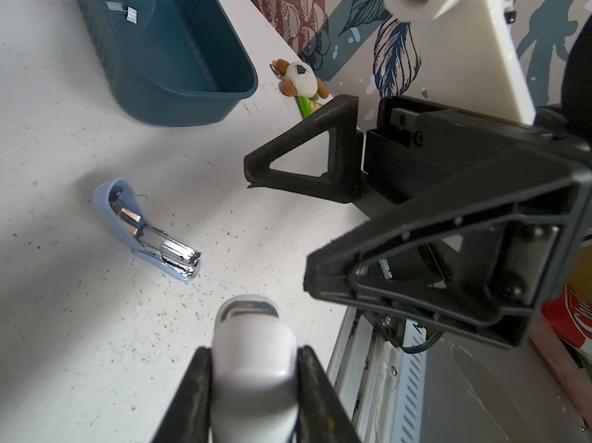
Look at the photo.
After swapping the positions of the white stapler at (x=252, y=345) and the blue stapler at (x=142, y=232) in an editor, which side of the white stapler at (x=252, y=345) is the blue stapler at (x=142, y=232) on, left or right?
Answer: right
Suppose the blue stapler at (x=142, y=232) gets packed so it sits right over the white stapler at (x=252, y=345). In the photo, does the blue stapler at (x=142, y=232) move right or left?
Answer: right
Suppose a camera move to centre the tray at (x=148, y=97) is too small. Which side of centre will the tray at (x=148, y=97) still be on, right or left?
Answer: left
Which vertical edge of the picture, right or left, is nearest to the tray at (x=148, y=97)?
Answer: left
